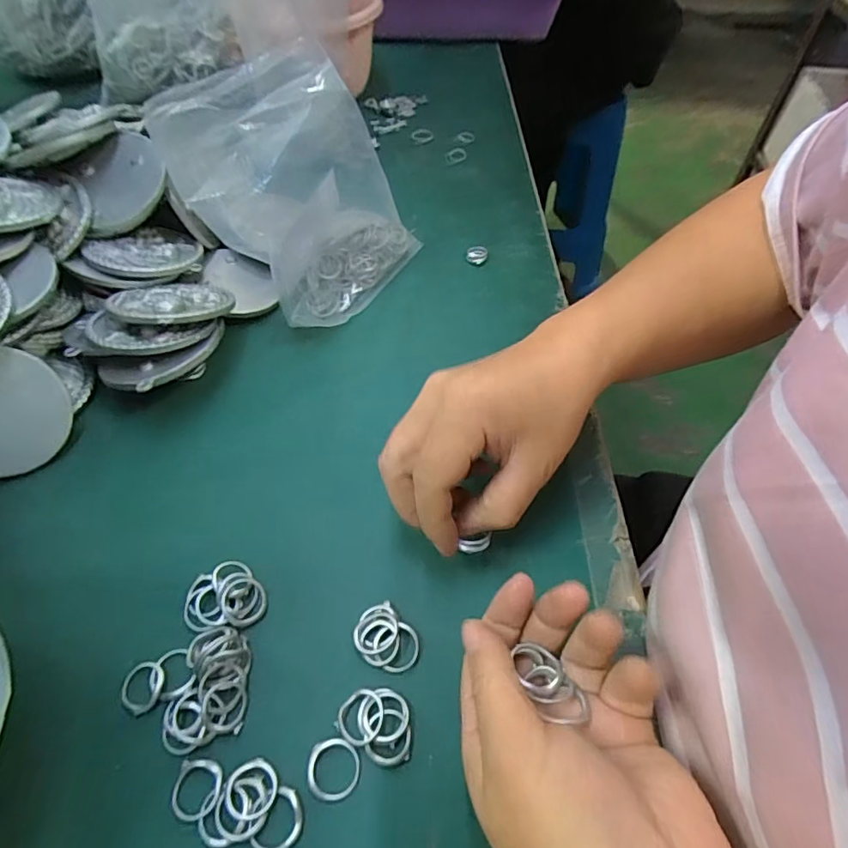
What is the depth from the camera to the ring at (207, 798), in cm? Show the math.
Edge pixels: (197, 758), (197, 822)
Real span parallel to the image plane ≈ 2.6 cm
Span in pixels = 822 − 758 = 64 px
Focal length ≈ 530 px
Distance from the camera = focal length × real span / span in pixels = 530 × 2.6 / 64 = 21.5 cm
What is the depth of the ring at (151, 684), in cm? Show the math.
Edge pixels: (143, 662), (143, 715)
Real span parallel to the image plane ≈ 2.4 cm
Span in pixels = 715 − 662 = 53 px
Distance from the camera = focal length × real span / span in pixels = 530 × 2.4 / 53 = 24.0 cm
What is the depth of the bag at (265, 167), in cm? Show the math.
Edge pixels: (228, 69), (342, 325)
Real span parallel to the image plane ≈ 18.6 cm
Span in pixels = √((342 − 228)² + (325 − 69)²) = 280 px
Distance from the camera = focal length × real span / span in pixels = 530 × 18.6 / 280 = 35.2 cm
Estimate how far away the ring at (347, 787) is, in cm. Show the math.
Edge pixels: (333, 737), (333, 803)
Real span parallel to the image plane ≈ 2.7 cm
Span in pixels = 803 − 737 = 66 px
Distance from the camera = focal length × real span / span in pixels = 530 × 2.7 / 66 = 21.7 cm
